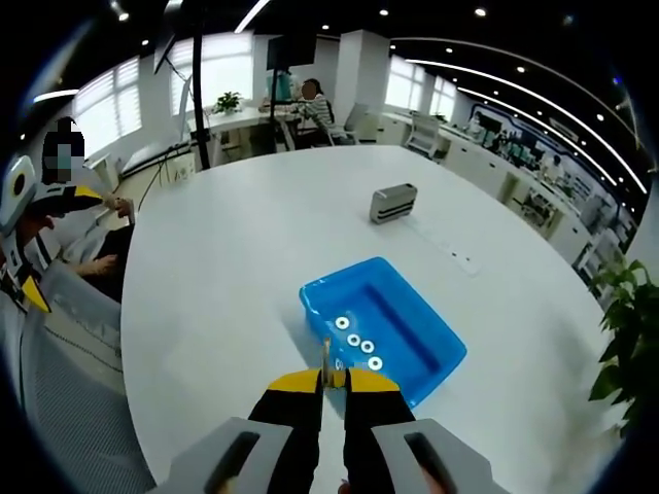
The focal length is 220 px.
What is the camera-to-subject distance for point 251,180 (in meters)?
0.525

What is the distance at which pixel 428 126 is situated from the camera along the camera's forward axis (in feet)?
6.885

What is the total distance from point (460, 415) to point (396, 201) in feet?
1.230

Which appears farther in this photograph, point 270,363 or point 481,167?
point 481,167

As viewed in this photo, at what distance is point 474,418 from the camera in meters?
0.170

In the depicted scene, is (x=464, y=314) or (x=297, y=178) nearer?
(x=464, y=314)

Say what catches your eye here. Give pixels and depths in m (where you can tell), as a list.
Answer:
- green plant [627, 310]
- container [422, 333]: 0.238 m
- tweezers [326, 360]

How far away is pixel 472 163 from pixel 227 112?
302.2 centimetres

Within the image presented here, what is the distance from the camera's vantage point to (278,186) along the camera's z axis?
1.651ft

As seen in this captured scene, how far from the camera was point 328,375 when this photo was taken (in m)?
0.101

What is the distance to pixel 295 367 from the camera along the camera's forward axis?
216 mm

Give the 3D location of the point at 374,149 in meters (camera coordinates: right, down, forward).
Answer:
(0.185, -0.499, 0.848)

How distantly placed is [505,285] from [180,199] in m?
0.777

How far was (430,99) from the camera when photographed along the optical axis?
4499 mm

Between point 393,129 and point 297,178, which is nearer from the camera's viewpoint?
point 297,178

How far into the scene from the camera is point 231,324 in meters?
0.243

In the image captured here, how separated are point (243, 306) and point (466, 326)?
31.6cm

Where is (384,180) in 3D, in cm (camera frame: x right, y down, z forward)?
(15.4, -24.3, 59.2)
